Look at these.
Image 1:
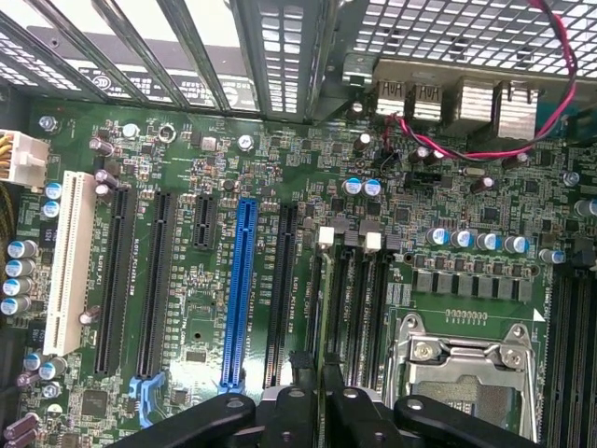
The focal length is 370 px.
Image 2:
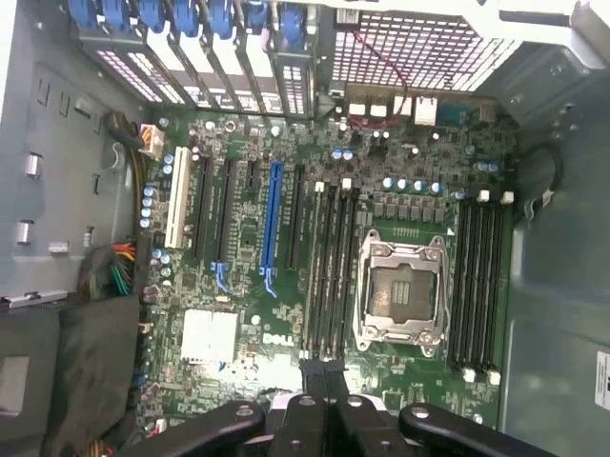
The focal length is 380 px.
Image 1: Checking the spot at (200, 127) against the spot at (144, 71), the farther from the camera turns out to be the spot at (200, 127).
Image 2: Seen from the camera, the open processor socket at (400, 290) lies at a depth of 31.8 centimeters.
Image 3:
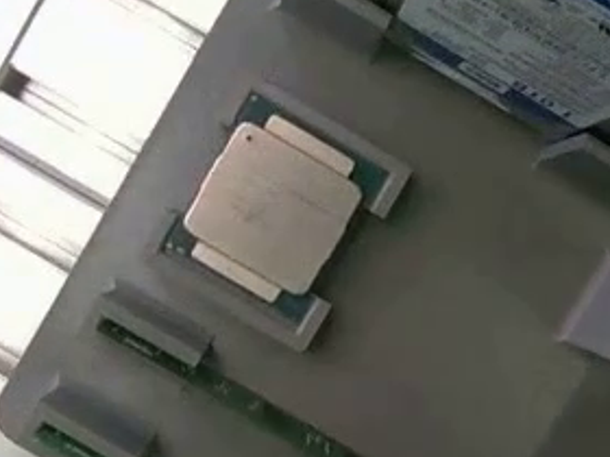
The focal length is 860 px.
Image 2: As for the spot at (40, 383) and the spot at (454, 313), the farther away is the spot at (454, 313).
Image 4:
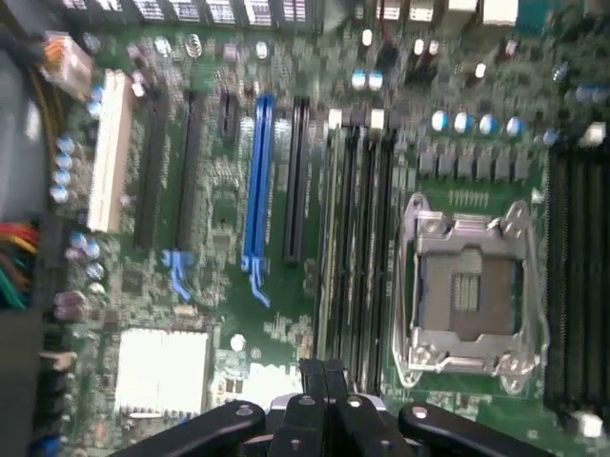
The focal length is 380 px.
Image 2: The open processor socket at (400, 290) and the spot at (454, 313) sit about 4.9 centimeters from each other.
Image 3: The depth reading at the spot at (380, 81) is 26.8 centimeters.
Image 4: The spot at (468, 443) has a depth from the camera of 8.2 centimeters.
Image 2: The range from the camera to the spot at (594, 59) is 19.2 centimeters.
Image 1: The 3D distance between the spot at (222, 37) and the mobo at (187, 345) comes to 14.0 centimeters.
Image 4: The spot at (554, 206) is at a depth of 20.5 centimeters.
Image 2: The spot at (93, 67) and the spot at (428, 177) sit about 27.0 centimeters from each other.
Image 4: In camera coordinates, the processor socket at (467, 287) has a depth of 20.1 centimeters.
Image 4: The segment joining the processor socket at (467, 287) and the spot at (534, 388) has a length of 6.5 centimeters.
